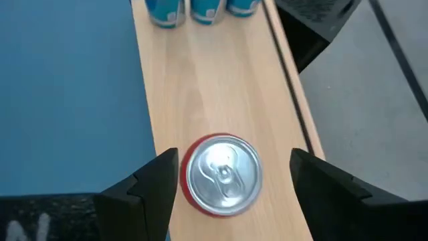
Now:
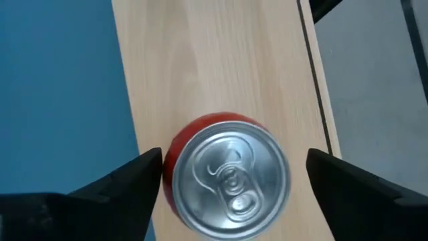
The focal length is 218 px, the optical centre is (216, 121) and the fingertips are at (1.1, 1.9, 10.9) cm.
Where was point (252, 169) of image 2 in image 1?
[237, 165]
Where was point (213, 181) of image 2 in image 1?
[213, 174]
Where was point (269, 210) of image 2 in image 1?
[249, 191]
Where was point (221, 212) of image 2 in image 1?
[218, 195]
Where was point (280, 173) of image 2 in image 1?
[255, 168]
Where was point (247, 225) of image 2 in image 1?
[236, 204]
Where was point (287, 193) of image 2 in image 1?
[261, 181]
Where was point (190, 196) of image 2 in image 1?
[198, 185]
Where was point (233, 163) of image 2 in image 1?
[225, 162]
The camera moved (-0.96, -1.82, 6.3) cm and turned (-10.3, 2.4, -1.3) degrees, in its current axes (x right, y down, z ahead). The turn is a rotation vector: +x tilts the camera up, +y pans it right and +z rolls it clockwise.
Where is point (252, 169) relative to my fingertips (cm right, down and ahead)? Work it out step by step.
In image 1: (237, 165)
Lens distortion: small
With the camera's turn undone = (237, 165) rotated by (10.3, -2.4, 1.3) degrees = (227, 126)
Parallax in y = 126 - 169 = -43 px
Pixels from centre = 126 - 121 = 5 px
Depth = (focal length · move down - pixels from centre · move ahead) / parallax = (218 · (-1.82) - 5 · 6.3) / (-43) = (-396.76 - 31.5) / (-43) = -428.26 / (-43) = 10.0 cm
Right of the camera = (x - centre x) · depth / focal length = (252 - 216) · 10.0 / 218 = 1.7 cm
Down from the camera = (y - centre y) · depth / focal length = (169 - 121) · 10.0 / 218 = 2.2 cm
Offset = (right, down, depth) - fingertips = (1.7, 2.2, 10.0) - (1.1, 1.9, 10.9) = (0.6, 0.3, -0.9) cm
Is that point where the fingertips would close? yes
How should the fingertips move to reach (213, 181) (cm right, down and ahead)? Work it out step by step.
In image 1: (213, 174)
Lens distortion: small
With the camera's turn undone = (213, 174) rotated by (10.3, -2.4, 1.3) degrees = (203, 134)
Parallax in y = 134 - 181 = -47 px
Pixels from centre = 134 - 121 = 13 px
Depth = (focal length · move down - pixels from centre · move ahead) / parallax = (218 · (-1.82) - 13 · 6.3) / (-47) = (-396.76 - 81.9) / (-47) = -478.66 / (-47) = 10.2 cm
Right of the camera = (x - centre x) · depth / focal length = (213 - 216) · 10.2 / 218 = -0.1 cm
Down from the camera = (y - centre y) · depth / focal length = (181 - 121) · 10.2 / 218 = 2.8 cm
Offset = (right, down, depth) - fingertips = (-0.1, 2.8, 10.2) - (1.1, 1.9, 10.9) = (-1.2, 0.9, -0.7) cm
Is that point where the fingertips would close? yes
